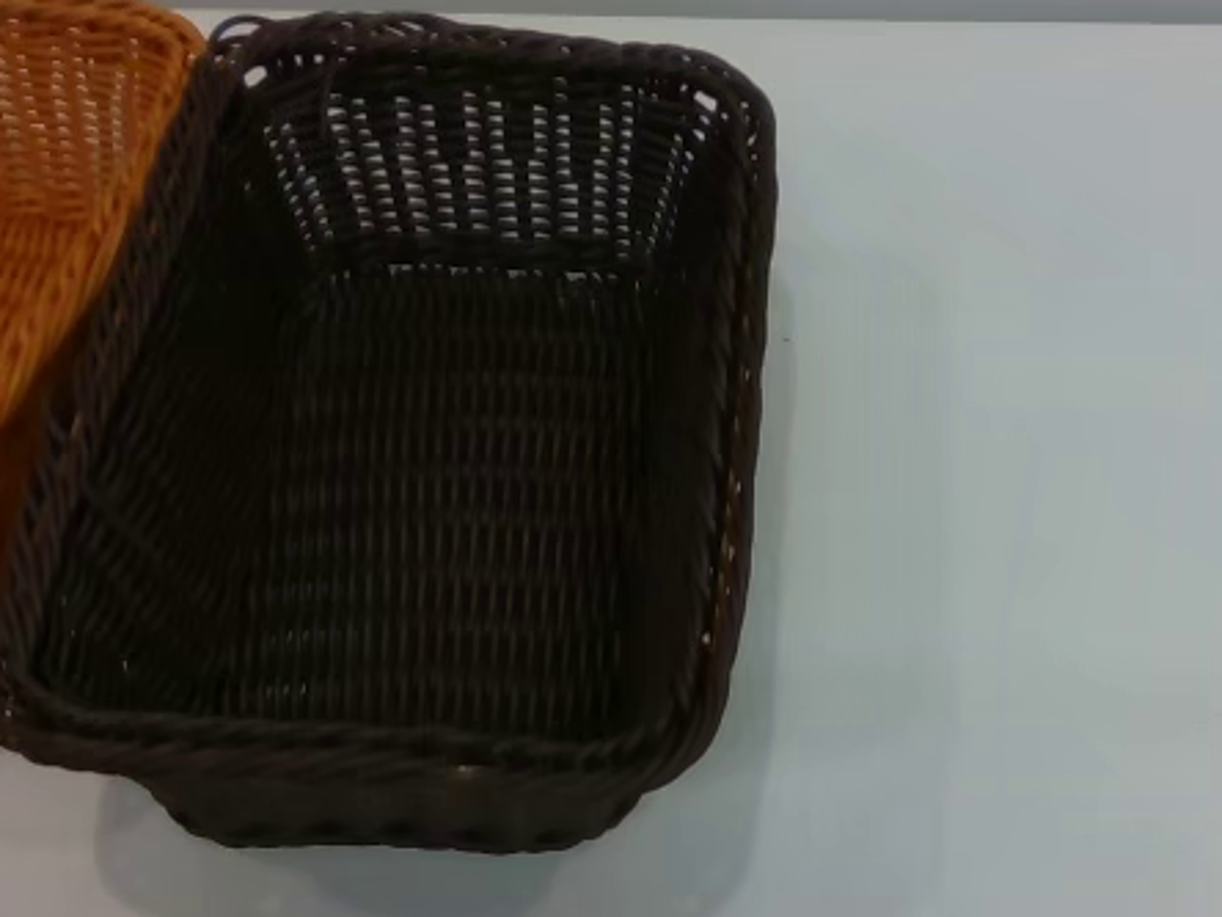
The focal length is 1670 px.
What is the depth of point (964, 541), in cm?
59.4
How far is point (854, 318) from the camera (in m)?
0.656
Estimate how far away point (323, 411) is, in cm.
62.2
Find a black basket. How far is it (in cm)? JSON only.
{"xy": [386, 447], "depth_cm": 61.2}
